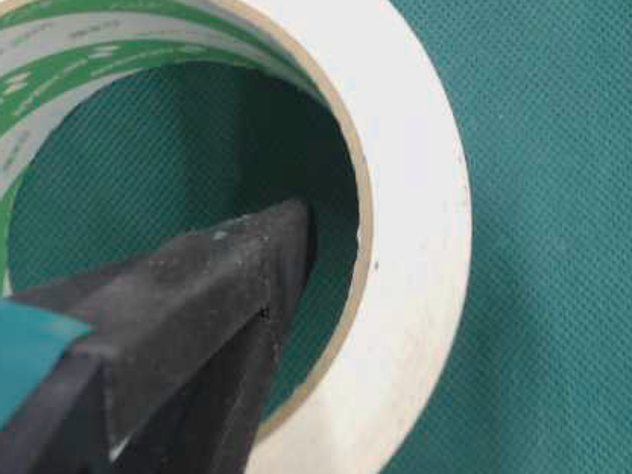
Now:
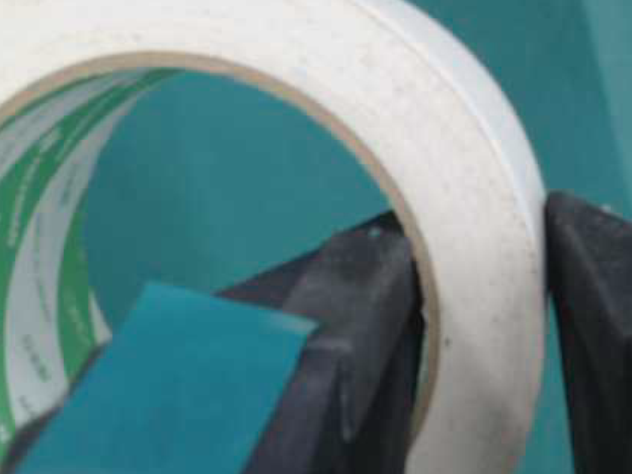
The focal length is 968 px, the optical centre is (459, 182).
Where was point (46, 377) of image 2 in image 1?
out of view
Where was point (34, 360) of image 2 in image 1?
out of view
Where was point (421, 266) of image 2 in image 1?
moved
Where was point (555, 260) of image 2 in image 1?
on the gripper
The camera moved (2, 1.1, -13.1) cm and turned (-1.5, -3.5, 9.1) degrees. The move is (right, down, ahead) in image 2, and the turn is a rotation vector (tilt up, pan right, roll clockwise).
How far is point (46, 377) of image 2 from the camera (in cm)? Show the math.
In image 1: out of view, so can't triangulate
Estimated depth ≈ 17.0 cm
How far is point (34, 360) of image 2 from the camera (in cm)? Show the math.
In image 1: out of view, so can't triangulate
Estimated depth ≈ 16.9 cm
